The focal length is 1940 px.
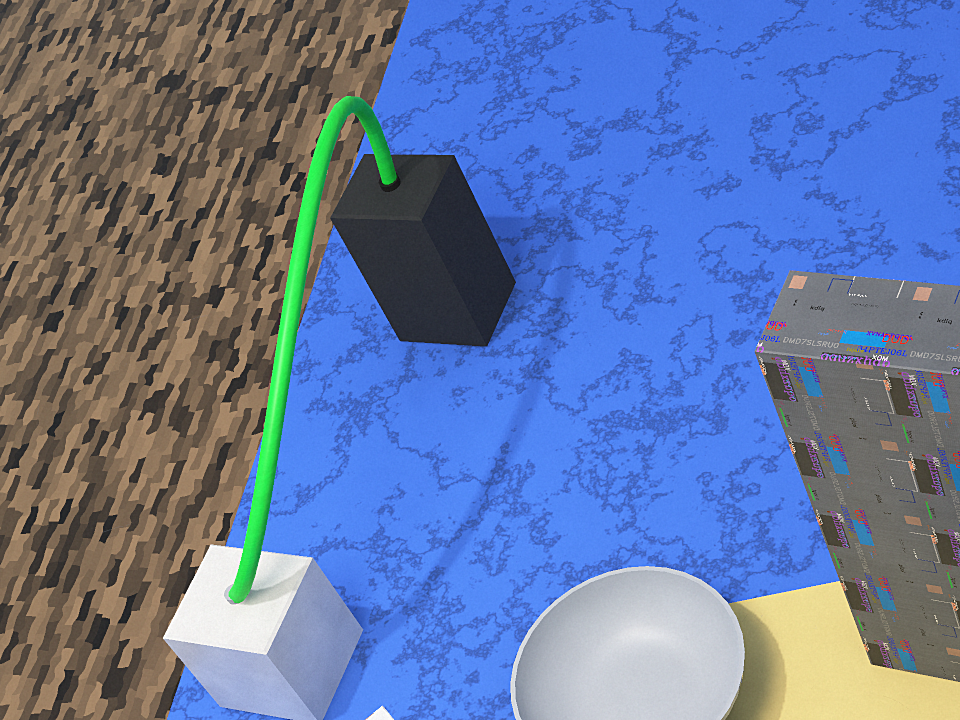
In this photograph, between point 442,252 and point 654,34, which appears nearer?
point 442,252

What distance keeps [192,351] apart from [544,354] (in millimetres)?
1496

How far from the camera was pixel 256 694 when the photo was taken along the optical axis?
125.8cm

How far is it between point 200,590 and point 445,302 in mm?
291

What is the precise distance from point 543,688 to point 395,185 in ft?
1.248

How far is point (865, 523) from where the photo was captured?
1.029 m

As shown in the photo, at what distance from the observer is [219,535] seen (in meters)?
2.571

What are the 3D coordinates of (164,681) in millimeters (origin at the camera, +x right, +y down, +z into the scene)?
(-397, 404, 2438)

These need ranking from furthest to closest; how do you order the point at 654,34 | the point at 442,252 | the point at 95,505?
1. the point at 95,505
2. the point at 654,34
3. the point at 442,252

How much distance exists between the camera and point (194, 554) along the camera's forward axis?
8.413ft

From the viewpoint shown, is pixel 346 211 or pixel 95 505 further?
pixel 95 505

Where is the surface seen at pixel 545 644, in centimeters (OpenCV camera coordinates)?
(4.1, 17.7, 120.8)

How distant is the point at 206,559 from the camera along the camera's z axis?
1268 mm

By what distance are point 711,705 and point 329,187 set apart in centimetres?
191.0

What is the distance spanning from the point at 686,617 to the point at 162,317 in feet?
5.991

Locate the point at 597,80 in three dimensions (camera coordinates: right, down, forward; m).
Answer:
(0.097, -0.230, 1.594)

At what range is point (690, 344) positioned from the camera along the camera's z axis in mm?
1368

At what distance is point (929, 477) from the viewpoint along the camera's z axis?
0.970 m

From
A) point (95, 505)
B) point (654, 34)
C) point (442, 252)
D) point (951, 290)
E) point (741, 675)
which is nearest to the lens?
point (951, 290)

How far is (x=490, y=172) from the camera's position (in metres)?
1.565

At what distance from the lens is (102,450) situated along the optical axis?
9.054ft

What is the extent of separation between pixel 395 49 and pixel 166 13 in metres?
1.835
